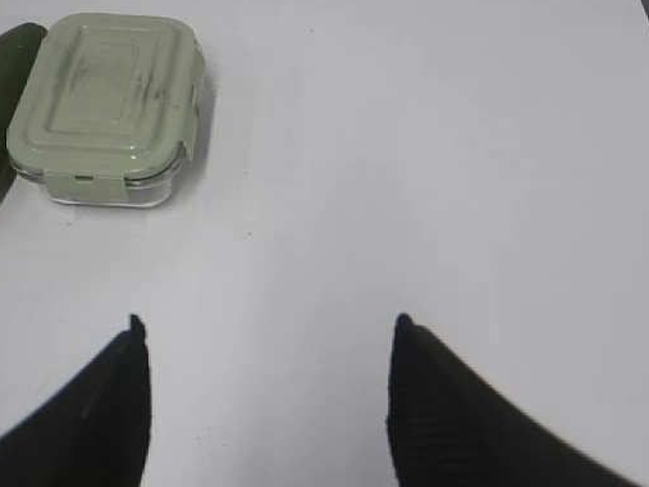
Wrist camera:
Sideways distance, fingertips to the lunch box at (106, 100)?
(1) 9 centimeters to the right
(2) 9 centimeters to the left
2

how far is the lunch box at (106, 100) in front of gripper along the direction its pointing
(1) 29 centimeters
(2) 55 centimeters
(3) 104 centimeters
1

